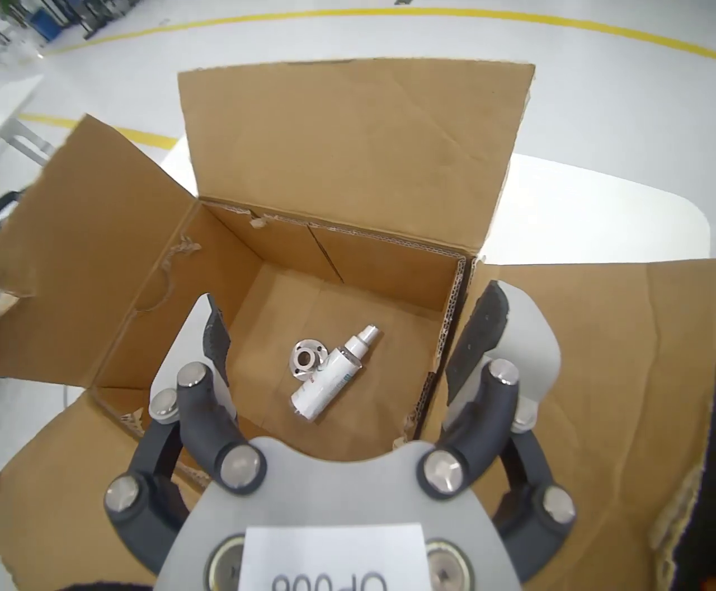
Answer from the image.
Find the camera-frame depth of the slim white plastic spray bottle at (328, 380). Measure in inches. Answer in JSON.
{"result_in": 12.2}

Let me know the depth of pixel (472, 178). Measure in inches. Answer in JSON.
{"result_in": 7.3}

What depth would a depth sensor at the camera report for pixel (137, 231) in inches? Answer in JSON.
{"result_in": 10.3}

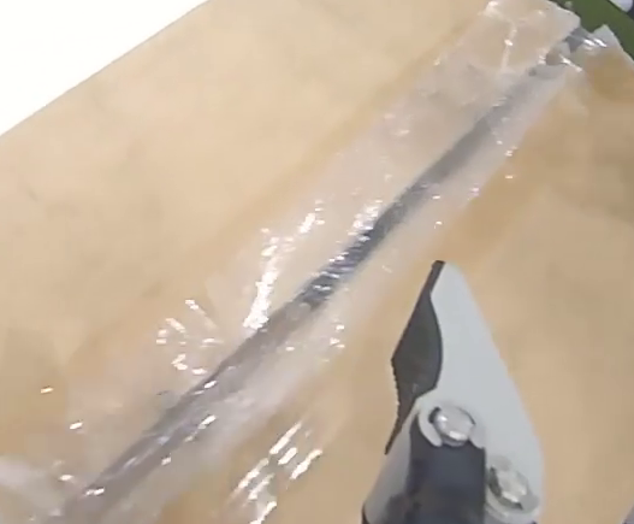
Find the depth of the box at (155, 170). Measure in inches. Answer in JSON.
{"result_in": 8.1}

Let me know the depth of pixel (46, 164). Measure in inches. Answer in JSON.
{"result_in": 7.6}

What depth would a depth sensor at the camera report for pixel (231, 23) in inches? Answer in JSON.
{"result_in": 9.6}

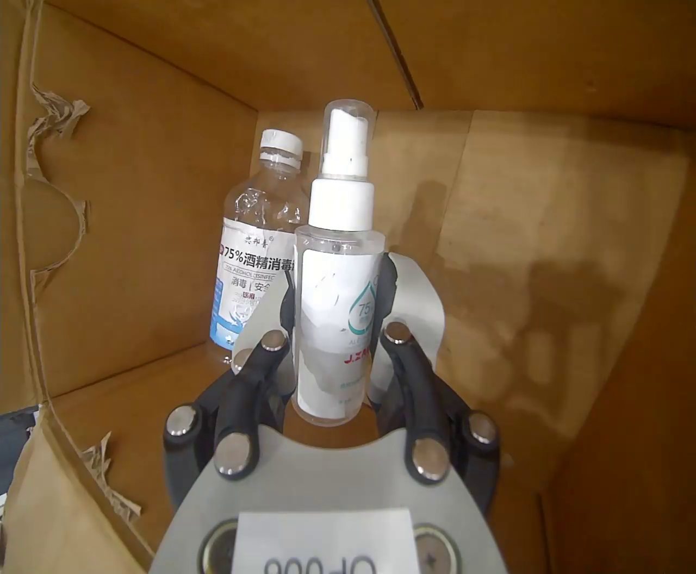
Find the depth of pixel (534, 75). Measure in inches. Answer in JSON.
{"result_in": 4.1}

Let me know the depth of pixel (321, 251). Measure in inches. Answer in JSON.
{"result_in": 3.8}

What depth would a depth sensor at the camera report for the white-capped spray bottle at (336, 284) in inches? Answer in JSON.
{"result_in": 3.8}

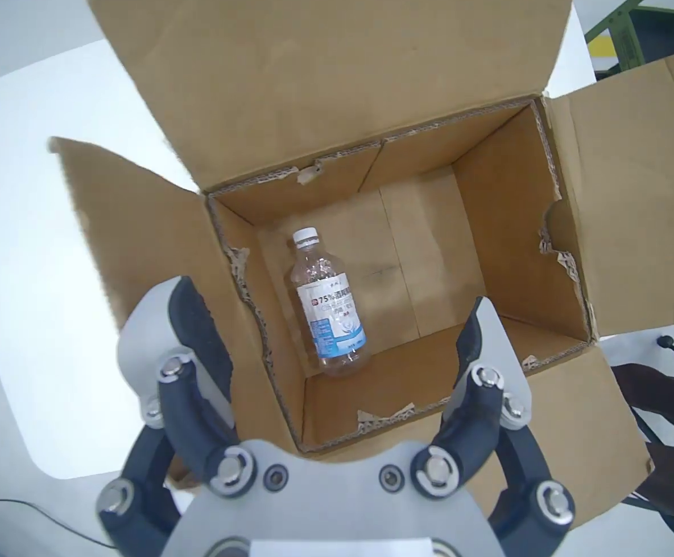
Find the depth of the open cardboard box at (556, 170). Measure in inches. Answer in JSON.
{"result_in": 9.4}

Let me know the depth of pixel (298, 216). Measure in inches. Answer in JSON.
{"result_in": 14.7}

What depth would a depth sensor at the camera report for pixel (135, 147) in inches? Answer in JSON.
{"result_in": 13.8}

